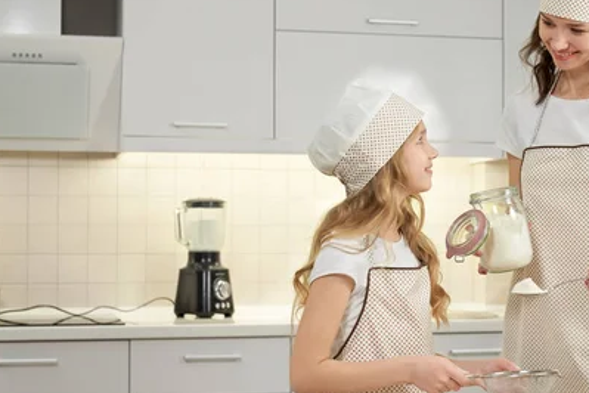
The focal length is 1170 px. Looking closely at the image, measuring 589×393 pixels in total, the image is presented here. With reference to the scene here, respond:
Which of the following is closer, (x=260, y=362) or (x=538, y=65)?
(x=538, y=65)

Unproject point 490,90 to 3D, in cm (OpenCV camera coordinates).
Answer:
(66, -35, 392)

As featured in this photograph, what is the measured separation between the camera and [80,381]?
339 centimetres

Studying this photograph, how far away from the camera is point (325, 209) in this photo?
413cm

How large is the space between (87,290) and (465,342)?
1.29 metres

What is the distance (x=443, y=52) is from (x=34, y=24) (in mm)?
1336

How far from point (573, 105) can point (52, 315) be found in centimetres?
210

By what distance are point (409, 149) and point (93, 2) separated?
7.47 ft

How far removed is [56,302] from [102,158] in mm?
506

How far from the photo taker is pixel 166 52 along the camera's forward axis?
371 cm

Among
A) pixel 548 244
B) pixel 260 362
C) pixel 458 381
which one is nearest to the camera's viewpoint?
pixel 458 381

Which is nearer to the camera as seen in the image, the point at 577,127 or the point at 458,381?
the point at 458,381

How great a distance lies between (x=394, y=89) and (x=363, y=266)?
1861mm

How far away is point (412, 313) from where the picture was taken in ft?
6.78

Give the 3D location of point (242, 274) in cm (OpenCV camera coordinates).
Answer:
(-18, 27, 407)

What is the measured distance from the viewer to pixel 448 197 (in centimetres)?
419

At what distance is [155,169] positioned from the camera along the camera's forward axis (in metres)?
4.01

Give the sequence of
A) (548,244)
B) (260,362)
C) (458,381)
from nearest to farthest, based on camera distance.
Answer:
(458,381)
(548,244)
(260,362)

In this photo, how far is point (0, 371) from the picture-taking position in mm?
3366

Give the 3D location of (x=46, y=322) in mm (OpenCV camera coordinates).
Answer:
(-758, 386, 3589)

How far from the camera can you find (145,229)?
4.02m

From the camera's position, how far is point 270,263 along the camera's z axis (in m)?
4.10

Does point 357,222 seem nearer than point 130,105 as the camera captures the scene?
Yes
